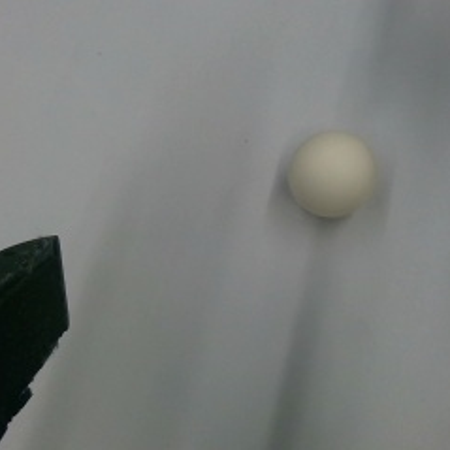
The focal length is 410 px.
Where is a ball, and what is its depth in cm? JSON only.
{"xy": [334, 172], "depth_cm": 17.9}
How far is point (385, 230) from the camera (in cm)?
20.3
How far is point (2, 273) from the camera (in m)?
0.07
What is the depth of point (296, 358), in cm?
19.3
